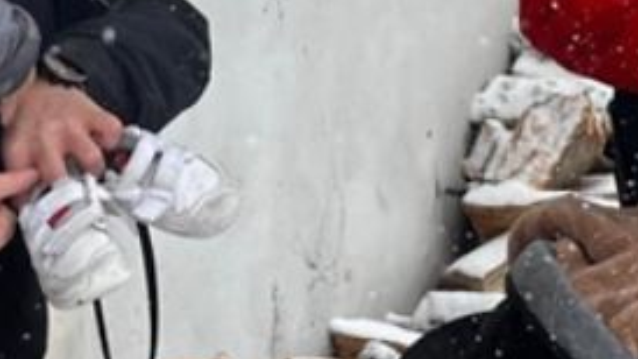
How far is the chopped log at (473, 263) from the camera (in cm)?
585.2
